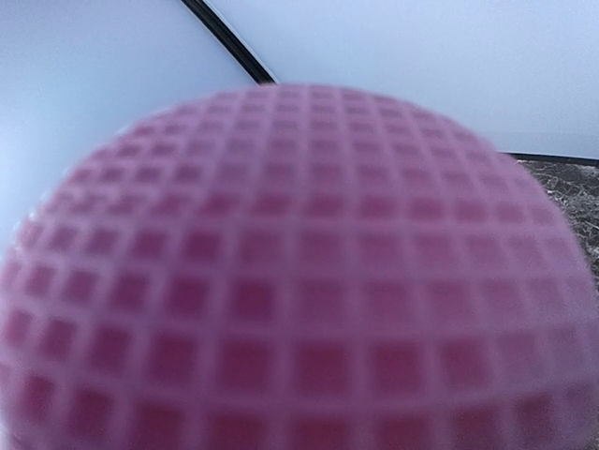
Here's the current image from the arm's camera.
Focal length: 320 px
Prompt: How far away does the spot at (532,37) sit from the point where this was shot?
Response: about 304 mm

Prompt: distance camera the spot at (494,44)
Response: about 357 mm

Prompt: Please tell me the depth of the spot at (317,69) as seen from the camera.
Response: about 666 mm

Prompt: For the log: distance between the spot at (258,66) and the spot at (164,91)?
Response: about 256 mm

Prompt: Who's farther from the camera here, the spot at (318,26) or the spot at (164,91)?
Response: the spot at (164,91)

